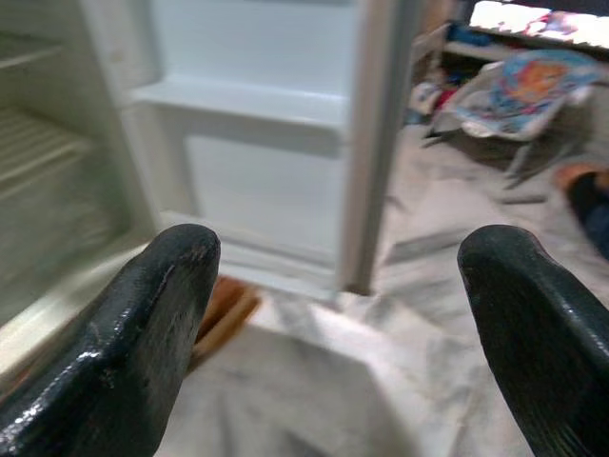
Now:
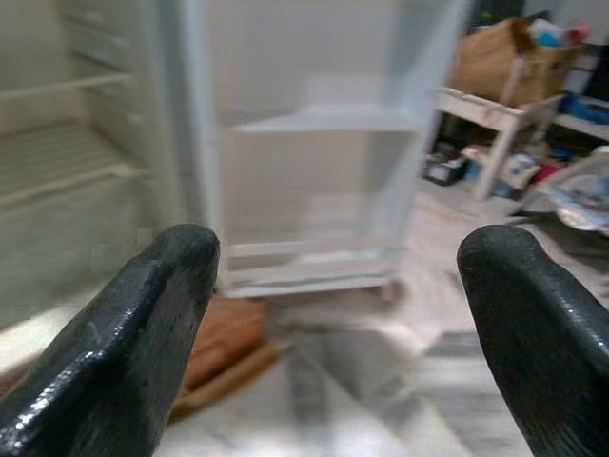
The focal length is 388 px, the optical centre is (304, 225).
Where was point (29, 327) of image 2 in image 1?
[28, 317]
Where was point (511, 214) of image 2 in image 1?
[425, 137]
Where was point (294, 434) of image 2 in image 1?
[295, 353]
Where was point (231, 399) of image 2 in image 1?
[231, 341]
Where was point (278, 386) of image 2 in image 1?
[269, 320]
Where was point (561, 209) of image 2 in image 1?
[466, 123]
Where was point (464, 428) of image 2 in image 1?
[428, 311]
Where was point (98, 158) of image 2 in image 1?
[50, 140]
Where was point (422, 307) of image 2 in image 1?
hidden
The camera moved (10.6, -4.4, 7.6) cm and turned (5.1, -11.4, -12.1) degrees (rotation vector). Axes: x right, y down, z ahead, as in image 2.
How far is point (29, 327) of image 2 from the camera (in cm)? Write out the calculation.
In image 1: (28, 317)
Lens distortion: small
Corrected for the turn = (28, 317) rotated by (-5.1, 11.4, 12.1) degrees = (112, 294)
Shift in x = 112 - 29 = 83 px
Pixels from centre = 112 - 304 = -192 px
Depth = (focal length * move right - pixels from centre * move ahead) / shift = (388 * 10.6 - (-192) * 7.6) / 83 = (4112.8 - (-1459.2)) / 83 = 5572 / 83 = 67.1 cm
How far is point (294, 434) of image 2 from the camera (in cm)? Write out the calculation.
In image 1: (295, 353)
Lens distortion: small
Corrected for the turn = (295, 353) rotated by (-5.1, 11.4, 12.1) degrees = (342, 397)
Shift in x = 342 - 294 = 48 px
Pixels from centre = 342 - 304 = 38 px
Depth = (focal length * move right - pixels from centre * move ahead) / shift = (388 * 10.6 - 38 * 7.6) / 48 = (4112.8 - 288.8) / 48 = 3824 / 48 = 79.7 cm
